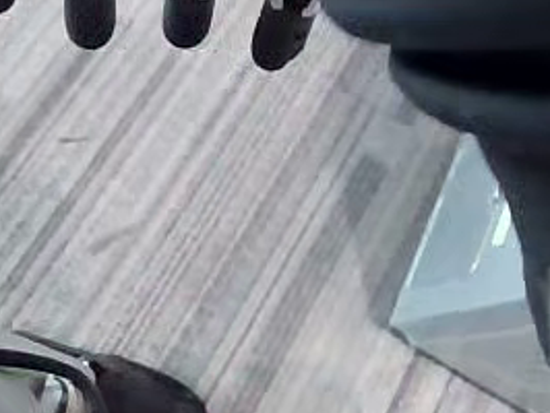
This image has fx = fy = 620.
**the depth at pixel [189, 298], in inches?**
21.5 inches.

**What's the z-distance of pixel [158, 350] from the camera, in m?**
0.529 metres.

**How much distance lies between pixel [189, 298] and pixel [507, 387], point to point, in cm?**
27.9 centimetres.

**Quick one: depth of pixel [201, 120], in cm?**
59.3 centimetres.

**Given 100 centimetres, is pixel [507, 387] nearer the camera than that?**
Yes.

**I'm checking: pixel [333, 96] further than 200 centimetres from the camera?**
No.

